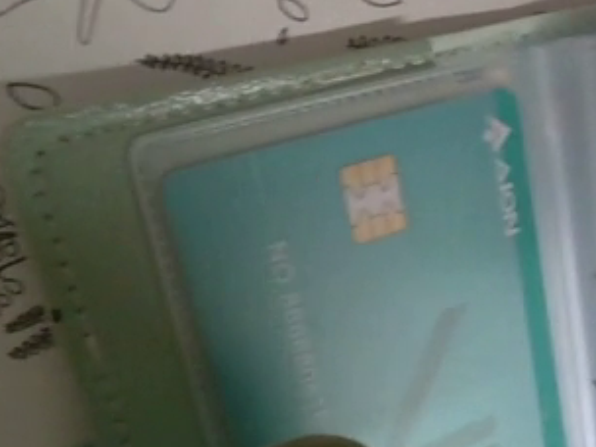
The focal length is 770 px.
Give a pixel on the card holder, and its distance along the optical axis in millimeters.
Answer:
(81, 277), 97 millimeters

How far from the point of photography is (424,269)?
112mm

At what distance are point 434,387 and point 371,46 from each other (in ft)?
0.170

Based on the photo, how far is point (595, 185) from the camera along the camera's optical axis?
0.121m

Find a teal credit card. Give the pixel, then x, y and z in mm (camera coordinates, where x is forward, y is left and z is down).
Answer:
[377,334], at (110, -12, 16)

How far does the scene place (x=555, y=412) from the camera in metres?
0.124

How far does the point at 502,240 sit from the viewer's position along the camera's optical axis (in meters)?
0.116

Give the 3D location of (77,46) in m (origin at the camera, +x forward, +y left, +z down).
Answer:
(0.097, 0.026, -0.021)

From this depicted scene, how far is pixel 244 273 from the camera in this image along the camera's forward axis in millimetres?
102

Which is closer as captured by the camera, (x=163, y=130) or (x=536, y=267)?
(x=163, y=130)

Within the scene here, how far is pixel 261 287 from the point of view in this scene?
103mm

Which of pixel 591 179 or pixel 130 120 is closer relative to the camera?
pixel 130 120

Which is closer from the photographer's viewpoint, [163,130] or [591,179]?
[163,130]

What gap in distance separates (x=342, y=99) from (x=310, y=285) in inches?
1.01

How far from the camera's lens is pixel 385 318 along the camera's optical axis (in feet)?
0.362

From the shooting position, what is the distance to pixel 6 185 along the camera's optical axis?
3.78 inches

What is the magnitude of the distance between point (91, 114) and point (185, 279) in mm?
23

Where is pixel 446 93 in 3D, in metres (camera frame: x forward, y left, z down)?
(0.111, -0.022, -0.019)
